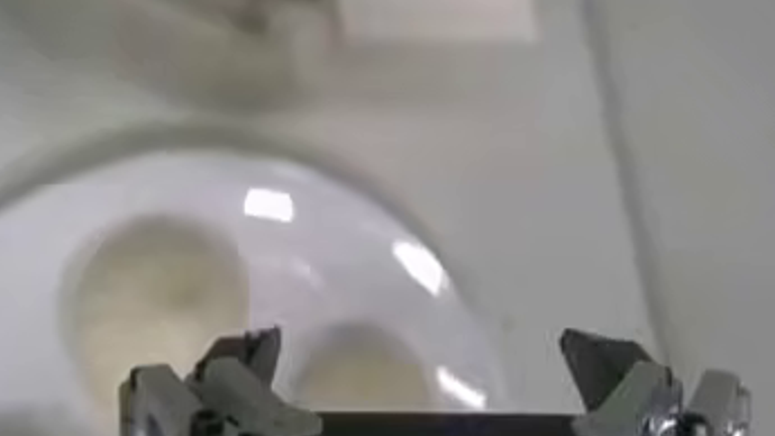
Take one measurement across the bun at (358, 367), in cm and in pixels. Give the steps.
Actual size ≈ 6.3 cm
Edges: (304, 367), (421, 367)
Size in pixels = 421 − 304 = 117 px
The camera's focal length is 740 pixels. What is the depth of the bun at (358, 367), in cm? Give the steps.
Distance from the camera = focal length × actual size / size in pixels = 740 × 6.3 / 117 = 39.8 cm
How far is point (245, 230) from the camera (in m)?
0.36
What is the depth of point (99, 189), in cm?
33.4
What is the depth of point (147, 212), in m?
0.34
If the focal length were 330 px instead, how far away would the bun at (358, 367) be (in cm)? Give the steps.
Distance from the camera = focal length × actual size / size in pixels = 330 × 6.3 / 117 = 17.8 cm
